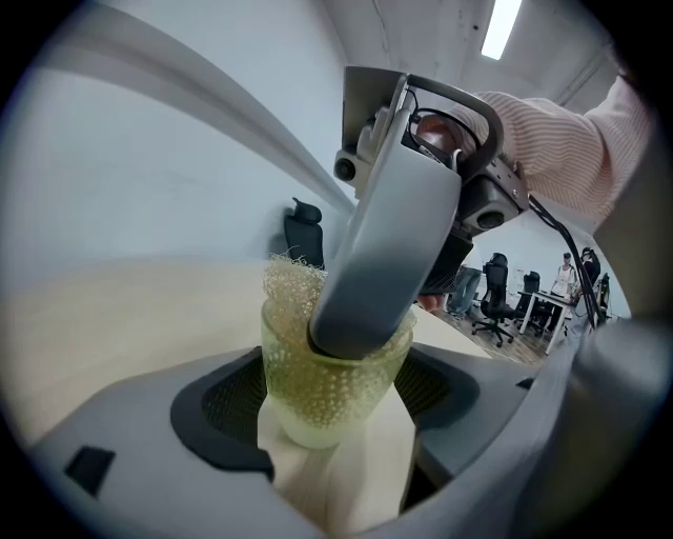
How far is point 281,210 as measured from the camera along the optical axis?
1030 millimetres

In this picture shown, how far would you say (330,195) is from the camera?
1715 mm

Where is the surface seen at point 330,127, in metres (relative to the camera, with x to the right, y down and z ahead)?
(-0.021, -1.176, 1.083)

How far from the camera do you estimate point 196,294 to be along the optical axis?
0.789 feet

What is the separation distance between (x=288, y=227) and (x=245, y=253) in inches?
11.48

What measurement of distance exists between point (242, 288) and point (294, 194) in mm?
1012

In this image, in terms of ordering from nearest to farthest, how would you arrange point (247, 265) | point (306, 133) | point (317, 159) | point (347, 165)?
point (347, 165) → point (247, 265) → point (306, 133) → point (317, 159)

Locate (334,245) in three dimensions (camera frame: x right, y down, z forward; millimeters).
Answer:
(23, -300, 2176)

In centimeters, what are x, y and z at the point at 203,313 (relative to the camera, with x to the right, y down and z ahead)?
(-19.4, 6.9, 19.5)

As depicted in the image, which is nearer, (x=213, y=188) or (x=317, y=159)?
(x=213, y=188)

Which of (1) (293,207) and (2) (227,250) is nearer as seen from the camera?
(2) (227,250)

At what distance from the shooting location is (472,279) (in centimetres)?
226.8

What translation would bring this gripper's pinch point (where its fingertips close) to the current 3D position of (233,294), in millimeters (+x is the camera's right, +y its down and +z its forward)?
(-204, 0, 173)

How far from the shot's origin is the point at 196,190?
0.482 metres

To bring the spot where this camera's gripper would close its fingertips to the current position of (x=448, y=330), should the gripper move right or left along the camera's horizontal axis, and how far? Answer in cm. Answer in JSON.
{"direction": "right", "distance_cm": 22.7}

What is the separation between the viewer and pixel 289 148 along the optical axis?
2.877 ft

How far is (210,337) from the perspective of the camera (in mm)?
153

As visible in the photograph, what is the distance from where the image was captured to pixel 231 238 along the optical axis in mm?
719

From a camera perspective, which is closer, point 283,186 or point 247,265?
point 247,265

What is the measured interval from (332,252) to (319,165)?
47.34 inches

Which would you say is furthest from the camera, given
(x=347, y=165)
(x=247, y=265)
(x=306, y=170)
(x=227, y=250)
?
(x=306, y=170)

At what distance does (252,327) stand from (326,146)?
55.01 inches

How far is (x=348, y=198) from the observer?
1.875 m

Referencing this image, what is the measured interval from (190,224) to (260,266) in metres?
0.356

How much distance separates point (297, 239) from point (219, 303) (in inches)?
31.70

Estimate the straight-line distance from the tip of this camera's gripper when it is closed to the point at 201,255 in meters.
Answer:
0.752
